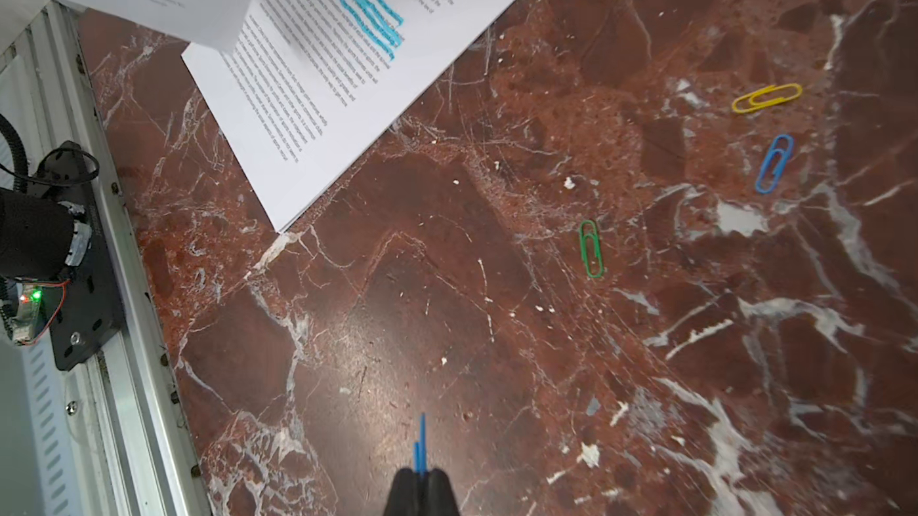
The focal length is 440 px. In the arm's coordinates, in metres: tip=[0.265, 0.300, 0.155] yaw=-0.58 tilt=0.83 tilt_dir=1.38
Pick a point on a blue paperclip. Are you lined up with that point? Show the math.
Blue paperclip: at (779, 154)
Where the gripper would land if it went straight down: (528, 425)
Gap right in the picture: about 0.124 m
Gap up in the picture: about 0.116 m
Picture right, in the arm's axes = (cos(yaw), sin(yaw)) = (cos(-0.58), sin(-0.58)) = (0.836, -0.548)
Picture up, in the arm's axes = (-sin(yaw), cos(yaw)) = (0.548, 0.836)
Move = gap right * picture right + gap up * picture up = 0.124 * (0.836, -0.548) + 0.116 * (0.548, 0.836) = (0.167, 0.029) m
Goal = tip + move = (0.265, 0.300) + (0.167, 0.029) = (0.432, 0.329) m
Length of the move = sqrt(0.167^2 + 0.029^2) = 0.169 m
Lined up (within 0.02 m)? 0.169 >= 0.02, so no
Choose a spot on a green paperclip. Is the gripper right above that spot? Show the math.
Green paperclip: at (586, 225)
Where the gripper would land if it went straight down: (528, 425)
Gap right in the picture: about 0.037 m
Gap up in the picture: about 0.093 m
Picture right, in the arm's axes = (cos(yaw), sin(yaw)) = (cos(-0.58), sin(-0.58)) = (0.836, -0.548)
Picture up, in the arm's axes = (-sin(yaw), cos(yaw)) = (0.548, 0.836)
Move = gap right * picture right + gap up * picture up = 0.037 * (0.836, -0.548) + 0.093 * (0.548, 0.836) = (0.082, 0.057) m
Goal = tip + move = (0.265, 0.300) + (0.082, 0.057) = (0.347, 0.357) m
Length of the move = sqrt(0.082^2 + 0.057^2) = 0.100 m
Lined up (within 0.02 m)? 0.100 >= 0.02, so no
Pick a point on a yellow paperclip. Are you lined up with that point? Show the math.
Yellow paperclip: at (775, 88)
Where the gripper would land if it went straight down: (528, 425)
Gap right in the picture: about 0.127 m
Gap up in the picture: about 0.147 m
Picture right, in the arm's axes = (cos(yaw), sin(yaw)) = (cos(-0.58), sin(-0.58)) = (0.836, -0.548)
Picture up, in the arm's axes = (-sin(yaw), cos(yaw)) = (0.548, 0.836)
Move = gap right * picture right + gap up * picture up = 0.127 * (0.836, -0.548) + 0.147 * (0.548, 0.836) = (0.187, 0.053) m
Goal = tip + move = (0.265, 0.300) + (0.187, 0.053) = (0.452, 0.353) m
Length of the move = sqrt(0.187^2 + 0.053^2) = 0.194 m
Lined up (within 0.02 m)? 0.194 >= 0.02, so no
